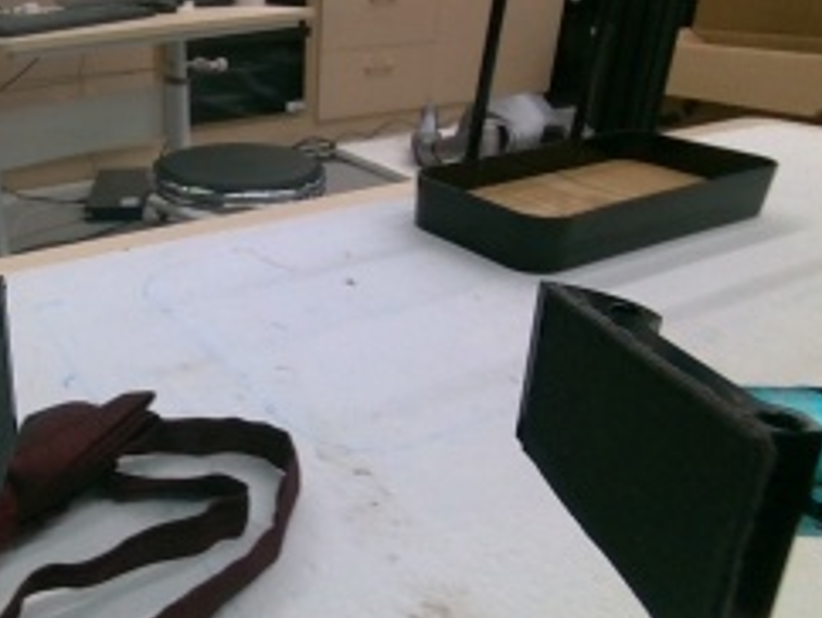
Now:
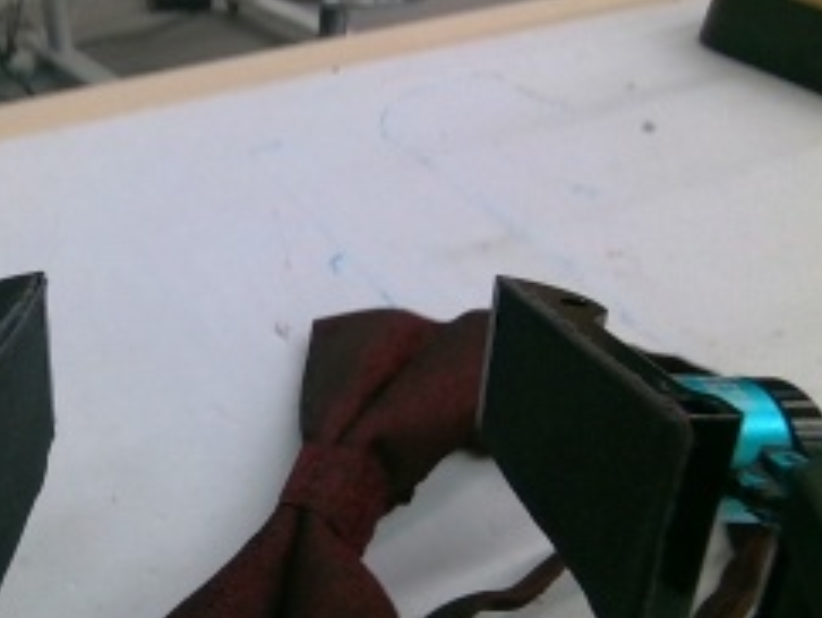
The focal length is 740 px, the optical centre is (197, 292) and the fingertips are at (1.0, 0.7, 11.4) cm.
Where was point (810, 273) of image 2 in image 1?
[419, 375]
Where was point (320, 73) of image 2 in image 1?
[114, 252]
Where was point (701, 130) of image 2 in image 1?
[387, 283]
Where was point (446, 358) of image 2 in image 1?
[88, 426]
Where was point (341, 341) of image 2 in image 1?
[32, 423]
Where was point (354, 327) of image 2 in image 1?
[45, 414]
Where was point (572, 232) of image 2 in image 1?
[256, 355]
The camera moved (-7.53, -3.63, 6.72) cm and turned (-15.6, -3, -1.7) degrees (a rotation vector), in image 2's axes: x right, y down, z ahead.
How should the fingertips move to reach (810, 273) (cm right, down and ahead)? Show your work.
In image 1: (419, 375)
Lens distortion: small
Without the rotation = (419, 375) rotated by (15.6, 3, 1.7) degrees = (464, 179)
Disparity in x = 464 − 810 = -346 px
Pixels from centre = 464 − 197 = 267 px
Depth = (focal length × move right − pixels from centre × move ahead) / disparity = (740 × (-7.53) − 267 × 6.72) / (-346) = (-5572.2 − 1794.24) / (-346) = -7366.44 / (-346) = 21.3 cm
Right of the camera ≈ 17.9 cm
Down from the camera ≈ -0.5 cm
Offset = (right, down, depth) − fingertips = (17.9, -0.5, 21.3) − (1.0, 0.7, 11.4) = (16.9, -1.2, 9.9) cm
Between the fingers? no
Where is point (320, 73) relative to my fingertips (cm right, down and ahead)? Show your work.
In image 1: (114, 252)
Lens distortion: small
Without the rotation = (114, 252) rotated by (15.6, 3, 1.7) degrees = (154, 40)
Disparity in x = 154 − 320 = -166 px
Pixels from centre = 154 − 197 = -43 px
Depth = (focal length × move right − pixels from centre × move ahead) / disparity = (740 × (-7.53) − (-43) × 6.72) / (-166) = (-5572.2 − (-288.96)) / (-166) = -5283.24 / (-166) = 31.8 cm
Right of the camera = (x − centre x) × depth / focal length = (320 − 197) × 31.8 / 740 = 5.3 cm
Down from the camera = (y − centre y) × depth / focal length = (73 − 292) × 31.8 / 740 = -9.4 cm
Offset = (right, down, depth) − fingertips = (5.3, -9.4, 31.8) − (1.0, 0.7, 11.4) = (4.3, -10.1, 20.4) cm
Between the fingers? no
